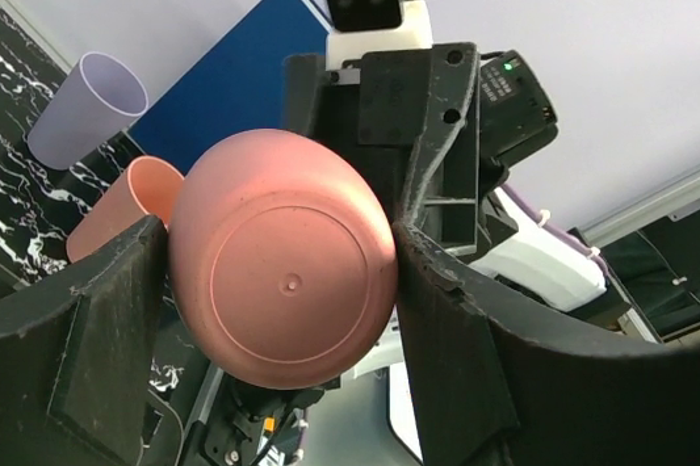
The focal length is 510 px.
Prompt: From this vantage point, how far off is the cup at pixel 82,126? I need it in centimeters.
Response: 54.4 cm

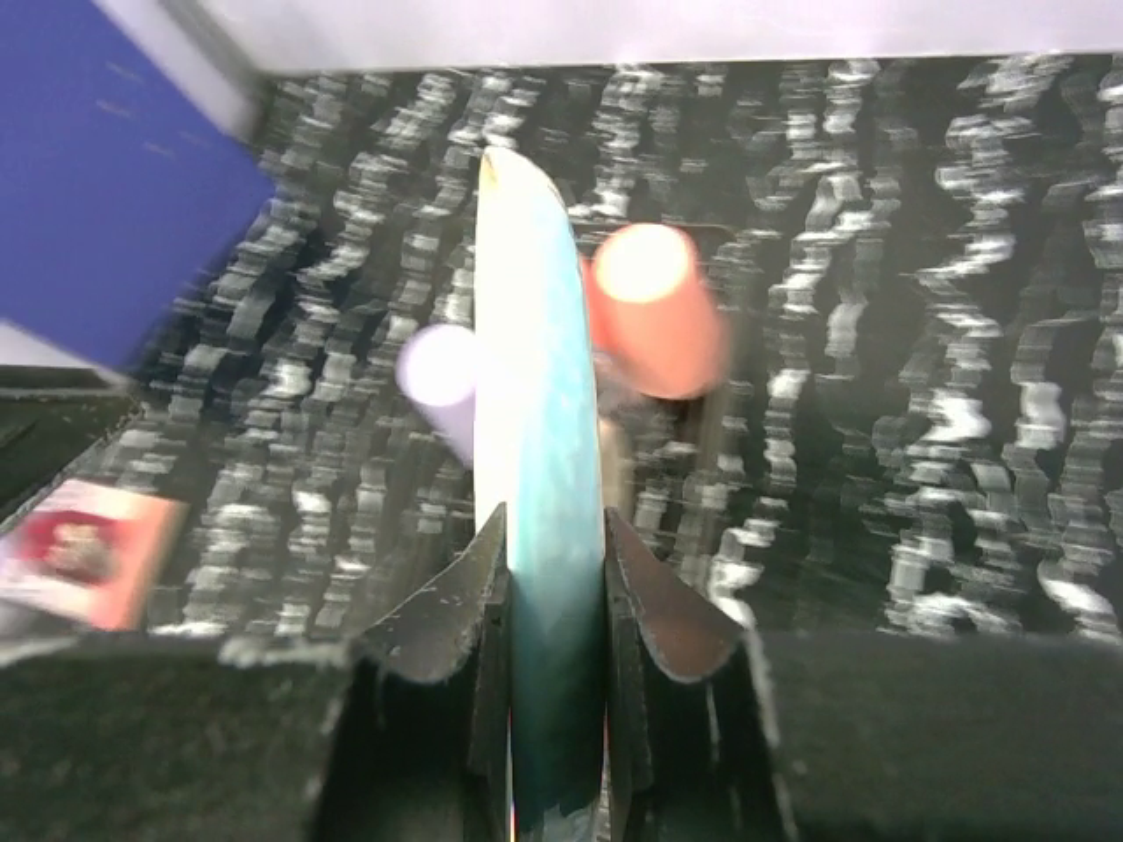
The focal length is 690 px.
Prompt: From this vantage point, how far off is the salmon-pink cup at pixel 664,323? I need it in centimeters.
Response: 46.1 cm

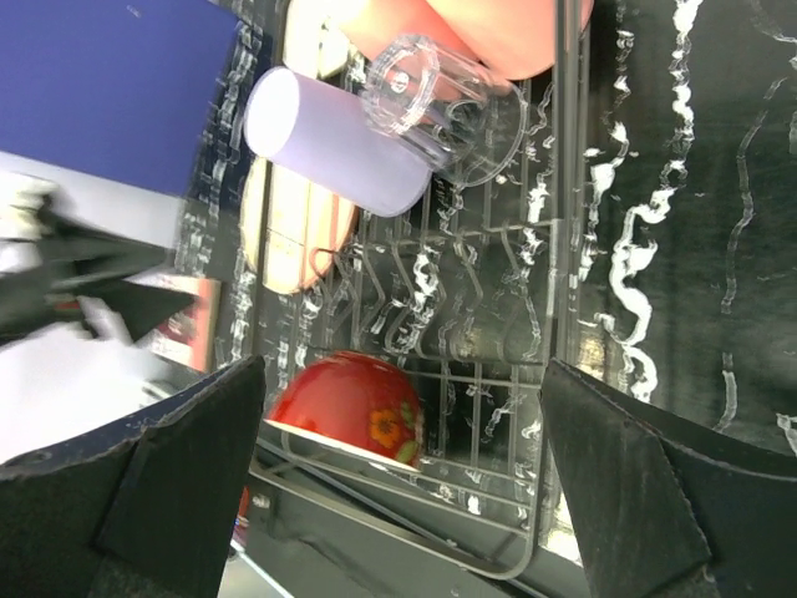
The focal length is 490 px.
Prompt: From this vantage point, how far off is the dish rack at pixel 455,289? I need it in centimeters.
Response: 40.0 cm

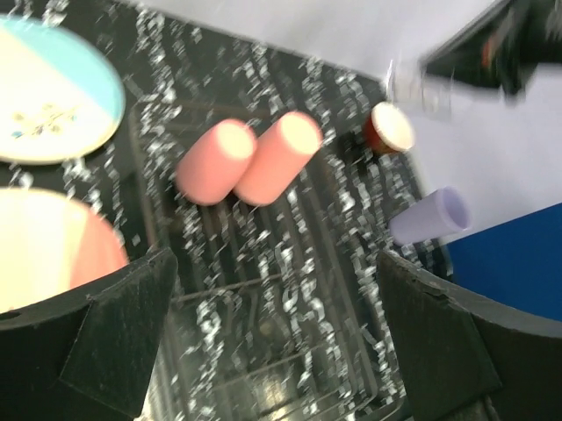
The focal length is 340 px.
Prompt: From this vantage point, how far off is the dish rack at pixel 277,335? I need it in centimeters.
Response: 47.6 cm

